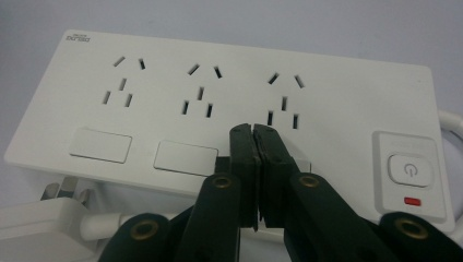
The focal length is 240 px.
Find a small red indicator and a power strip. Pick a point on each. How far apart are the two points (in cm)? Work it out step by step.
Small red indicator: at (411, 201), depth: about 10.1 cm
Power strip: at (142, 99), depth: about 12.6 cm
Difference across the image: about 13.3 cm
Depth difference = 12.6 - 10.1 = 2.5 cm
Distance = sqrt(difference across the image^2 + depth difference^2) = sqrt(13.3^2 + 2.5^2) = 13.5 cm
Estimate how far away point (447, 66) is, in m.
0.153
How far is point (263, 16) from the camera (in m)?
0.173
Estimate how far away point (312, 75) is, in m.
0.127
